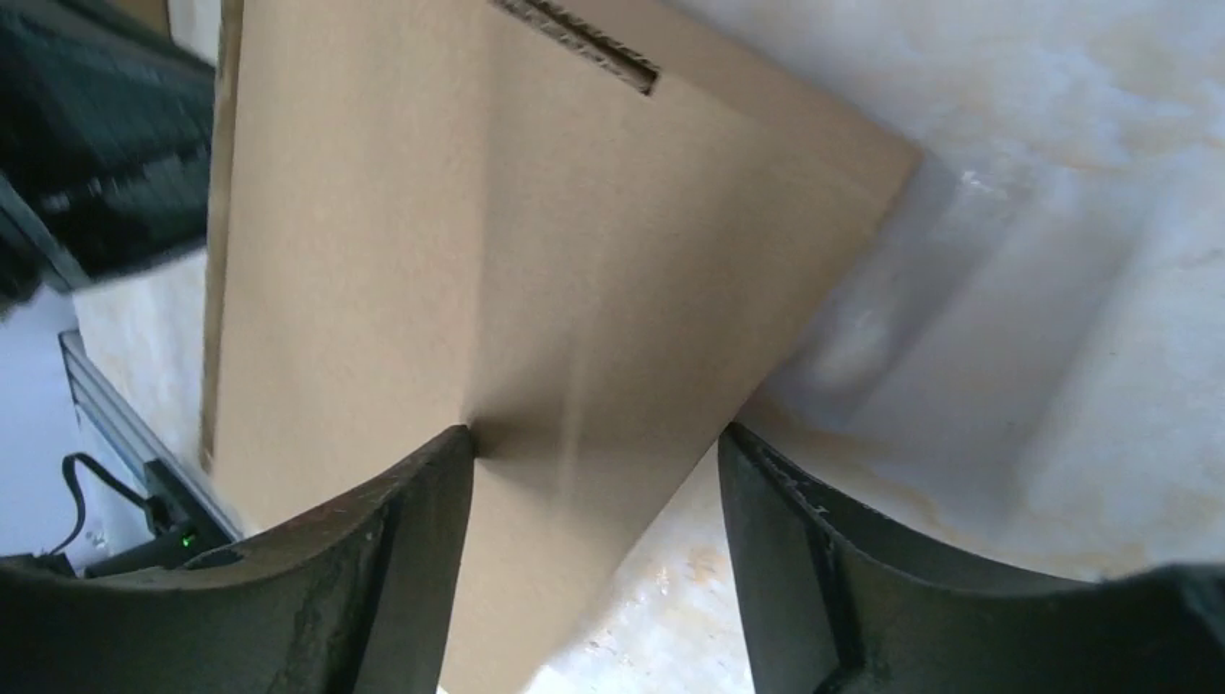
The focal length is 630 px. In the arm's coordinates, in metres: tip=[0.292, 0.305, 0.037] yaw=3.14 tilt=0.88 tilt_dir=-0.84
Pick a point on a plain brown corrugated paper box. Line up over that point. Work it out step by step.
Plain brown corrugated paper box: pixel (538, 249)
Spot straight below the gripper: (596, 437)
Gap right in the image ≈ 0.002 m
Gap up in the image ≈ 0.046 m
Image right, in the arm's axes = (cos(yaw), sin(yaw)) = (cos(3.14), sin(3.14)) = (-1.000, 0.002)
Image up, in the arm's axes = (-sin(yaw), cos(yaw)) = (-0.002, -1.000)
Move = gap right × image right + gap up × image up = 0.002 × (-1.000, 0.002) + 0.046 × (-0.002, -1.000) = (-0.002, -0.046) m
Goal = tip + move = (0.292, 0.305) + (-0.002, -0.046) = (0.290, 0.259) m
Length of the move = √((-0.002)² + (-0.046)²) = 0.046 m
Lined up to begin with (within 0.02 m)? 0.046 ≥ 0.02, so no
